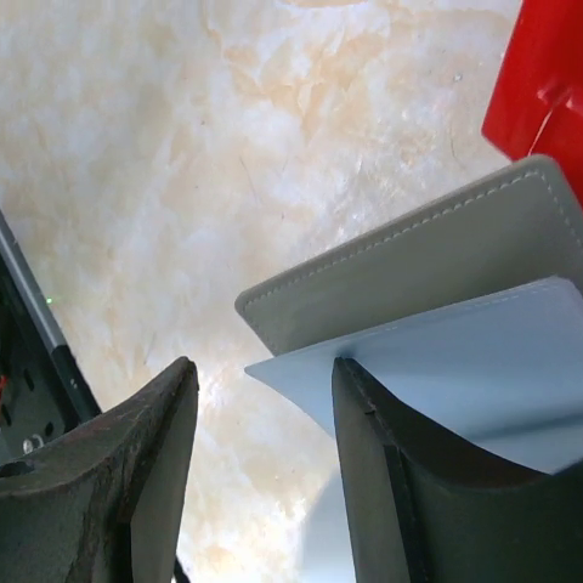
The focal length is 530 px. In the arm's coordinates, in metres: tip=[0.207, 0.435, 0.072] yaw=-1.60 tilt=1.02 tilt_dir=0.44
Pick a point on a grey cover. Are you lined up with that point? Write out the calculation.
Grey cover: at (504, 236)
Going straight down, the gripper lands at: (284, 364)
Offset right in the picture ≈ 0.060 m
Offset up in the picture ≈ 0.035 m
Picture right, in the arm's axes = (cos(yaw), sin(yaw)) = (cos(-1.60), sin(-1.60)) = (-0.029, -1.000)
Picture up, in the arm's axes = (-sin(yaw), cos(yaw)) = (1.000, -0.029)
Move = offset right × picture right + offset up × picture up = 0.060 × (-0.029, -1.000) + 0.035 × (1.000, -0.029) = (0.033, -0.061) m
Target = tip + move = (0.207, 0.435) + (0.033, -0.061) = (0.240, 0.374) m
Distance to move = √(0.033² + (-0.061)²) = 0.069 m
Lined up (within 0.02 m)? 0.069 ≥ 0.02, so no
